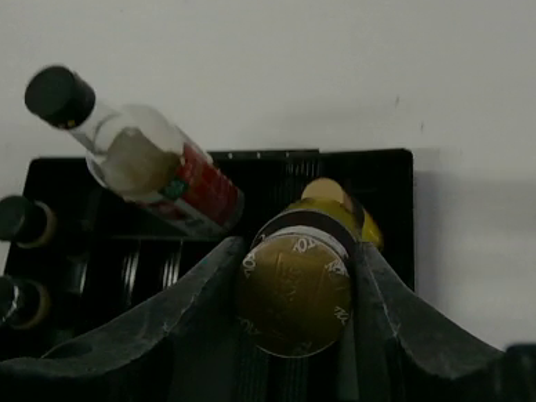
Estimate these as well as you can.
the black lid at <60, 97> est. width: 0.035m
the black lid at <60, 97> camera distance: 0.286m
